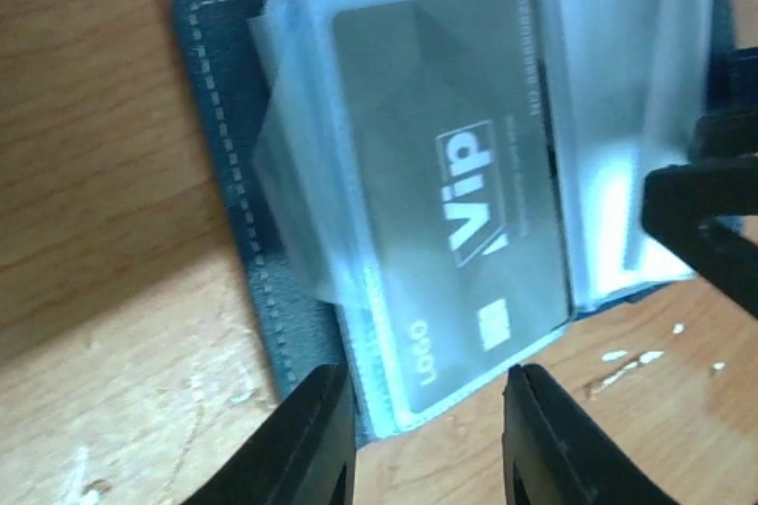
1. To reach the dark blue wallet, which vertical direction in the picture must the dark grey VIP card travel?
down
2. Going by the image alone, is the dark grey VIP card on the right or the left of the dark blue wallet?
right
